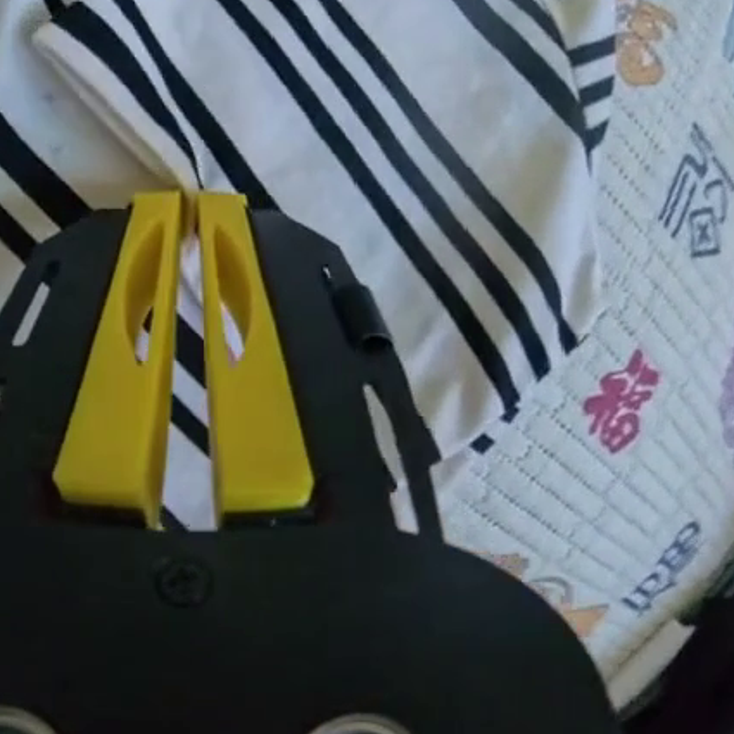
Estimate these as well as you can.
What distance is the point at (106,348) from the camera at? Use inches. Just the number.
3
What distance is the point at (574,161) from the camera at? Use inches. Just the number.
7
What distance is the point at (392,132) from the camera at? Use inches. Just the number.
6
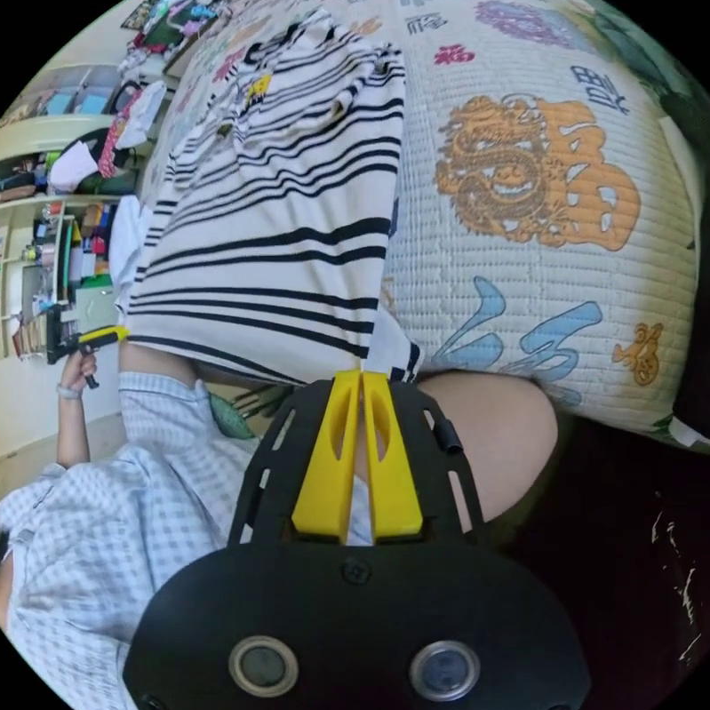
What distance is the point at (396,272) from the camera at? Use inches. Just the number.
8
What distance is the point at (455,363) from the camera at? Use inches. Just the number.
8
What distance is the point at (463,335) from the camera at? Use inches. Just the number.
7
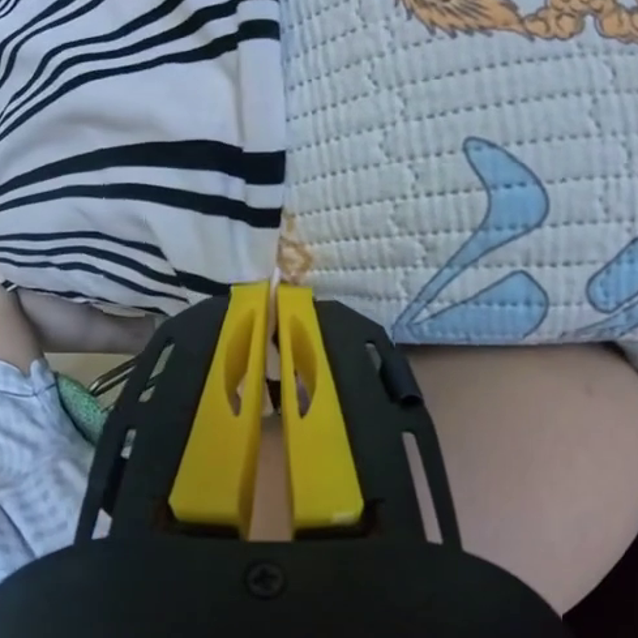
What distance is the point at (273,106) from the camera at? Use inches. Just the number.
5
What distance is the point at (495,432) from the camera at? Use inches. Just the number.
5
What distance is the point at (245,22) from the camera at? Use inches. Just the number.
5
